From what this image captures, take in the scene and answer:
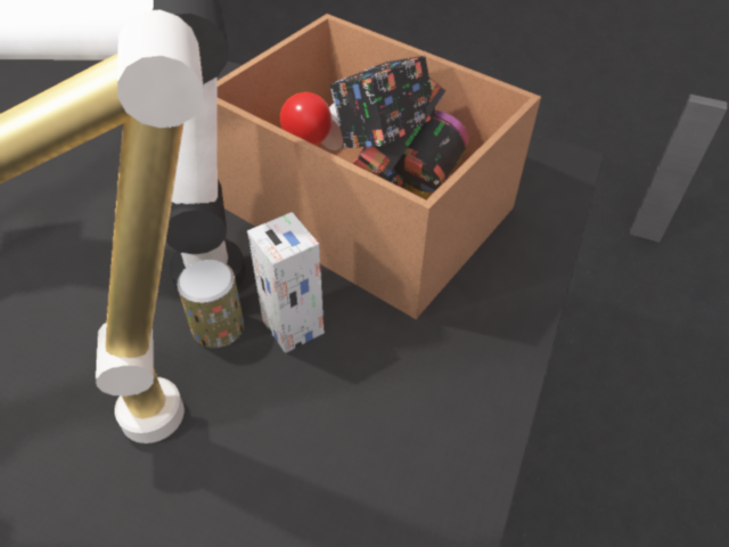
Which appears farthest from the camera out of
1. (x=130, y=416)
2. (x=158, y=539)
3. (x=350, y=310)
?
(x=350, y=310)

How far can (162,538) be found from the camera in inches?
29.20

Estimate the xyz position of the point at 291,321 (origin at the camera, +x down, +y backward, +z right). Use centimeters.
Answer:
(6.5, -86.9, -9.8)

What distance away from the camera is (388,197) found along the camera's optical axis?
82.2cm

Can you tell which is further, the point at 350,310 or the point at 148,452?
the point at 350,310

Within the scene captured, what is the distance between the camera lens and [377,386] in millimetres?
877

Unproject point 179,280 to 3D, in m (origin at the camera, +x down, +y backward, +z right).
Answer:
(0.010, -0.853, -0.242)

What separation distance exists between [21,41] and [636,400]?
5.934ft

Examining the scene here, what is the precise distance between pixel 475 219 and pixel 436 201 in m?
0.185

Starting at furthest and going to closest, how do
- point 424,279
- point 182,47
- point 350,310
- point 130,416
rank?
1. point 350,310
2. point 424,279
3. point 130,416
4. point 182,47

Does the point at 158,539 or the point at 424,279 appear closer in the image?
the point at 158,539

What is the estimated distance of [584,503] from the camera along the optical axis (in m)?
1.723

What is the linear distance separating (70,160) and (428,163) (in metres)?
0.669

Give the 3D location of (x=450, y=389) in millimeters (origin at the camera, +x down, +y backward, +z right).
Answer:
(156, -876, 116)

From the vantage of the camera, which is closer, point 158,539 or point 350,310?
point 158,539

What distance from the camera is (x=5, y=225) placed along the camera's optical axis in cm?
107.0

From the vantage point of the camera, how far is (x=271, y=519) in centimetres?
75.8

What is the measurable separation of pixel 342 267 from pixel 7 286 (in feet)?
1.662

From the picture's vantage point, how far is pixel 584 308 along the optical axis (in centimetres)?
215.9

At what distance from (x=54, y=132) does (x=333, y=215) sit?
0.467m

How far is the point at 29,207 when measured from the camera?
3.602 ft

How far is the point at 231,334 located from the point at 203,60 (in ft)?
1.232

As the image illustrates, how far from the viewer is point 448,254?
0.936m
